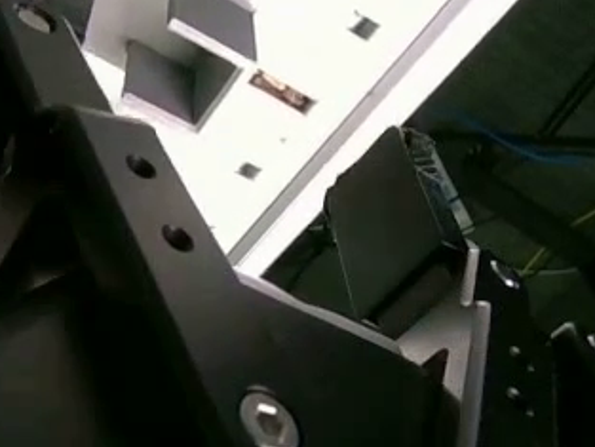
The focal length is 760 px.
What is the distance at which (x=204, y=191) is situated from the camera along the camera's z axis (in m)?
0.343

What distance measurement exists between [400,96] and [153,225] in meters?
0.250

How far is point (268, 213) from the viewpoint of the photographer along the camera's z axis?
35.5 cm

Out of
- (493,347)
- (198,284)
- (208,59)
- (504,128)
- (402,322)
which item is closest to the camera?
(198,284)

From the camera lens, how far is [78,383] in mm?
71

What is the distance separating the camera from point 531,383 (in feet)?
0.337

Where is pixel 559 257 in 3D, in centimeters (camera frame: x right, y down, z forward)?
(48.9, 6.6, 151.1)

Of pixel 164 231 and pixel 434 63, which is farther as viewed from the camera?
pixel 434 63

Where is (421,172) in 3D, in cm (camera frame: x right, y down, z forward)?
(2.3, -1.0, 14.9)

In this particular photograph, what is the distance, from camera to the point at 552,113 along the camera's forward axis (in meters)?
1.299

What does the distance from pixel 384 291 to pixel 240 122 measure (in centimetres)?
19.5

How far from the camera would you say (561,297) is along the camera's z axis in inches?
63.71

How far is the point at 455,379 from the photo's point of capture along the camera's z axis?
99 millimetres

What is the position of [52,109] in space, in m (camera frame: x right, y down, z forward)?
(-0.031, -0.014, 0.092)

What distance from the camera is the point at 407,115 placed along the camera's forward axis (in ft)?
1.075

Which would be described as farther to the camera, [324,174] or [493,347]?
[324,174]

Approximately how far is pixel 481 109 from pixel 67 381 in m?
1.267

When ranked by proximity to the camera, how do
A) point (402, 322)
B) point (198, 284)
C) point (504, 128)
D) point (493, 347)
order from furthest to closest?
1. point (504, 128)
2. point (402, 322)
3. point (493, 347)
4. point (198, 284)

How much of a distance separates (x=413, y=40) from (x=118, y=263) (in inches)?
9.85

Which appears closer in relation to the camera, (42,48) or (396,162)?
(42,48)

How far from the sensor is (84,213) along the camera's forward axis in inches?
3.26

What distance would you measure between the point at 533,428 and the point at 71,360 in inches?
2.20

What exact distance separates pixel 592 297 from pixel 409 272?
153.4 centimetres
